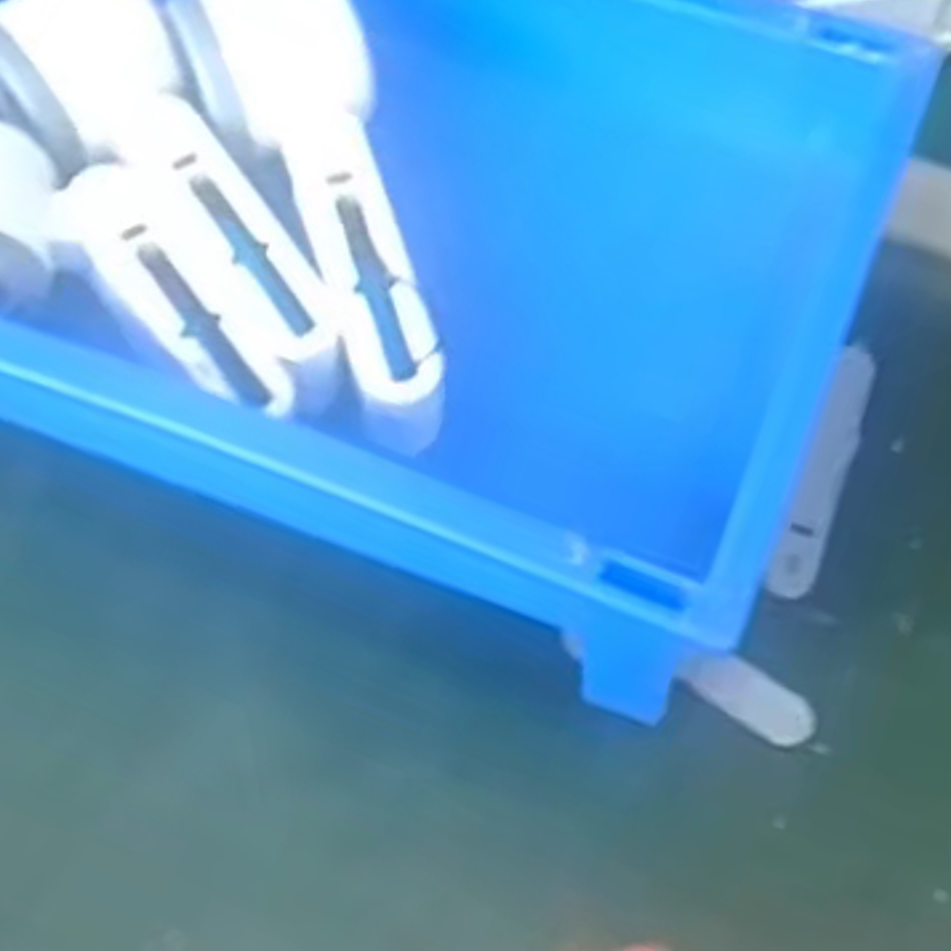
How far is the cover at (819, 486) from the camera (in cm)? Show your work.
Edges: (868, 352), (783, 599)
Actual size ~ 8.2 cm
Size in pixels = sqrt((868 - 783)**2 + (599 - 352)**2) = 261 px
Focal length ~ 1610 px
Distance from the camera = focal length * actual size / size in pixels = 1610 * 8.2 / 261 = 50.6 cm
